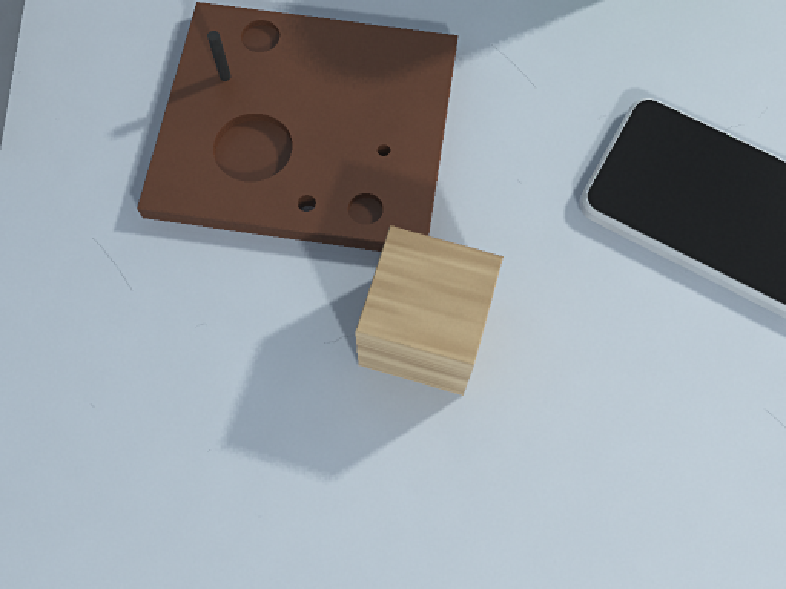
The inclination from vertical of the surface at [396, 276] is 90 degrees.
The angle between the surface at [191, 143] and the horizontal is 0 degrees.
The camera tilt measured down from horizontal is 69 degrees.
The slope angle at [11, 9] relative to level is 90 degrees.
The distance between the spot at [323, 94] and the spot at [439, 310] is 13 centimeters.
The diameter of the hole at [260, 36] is 2 centimeters.
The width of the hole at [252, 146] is 4 centimeters.
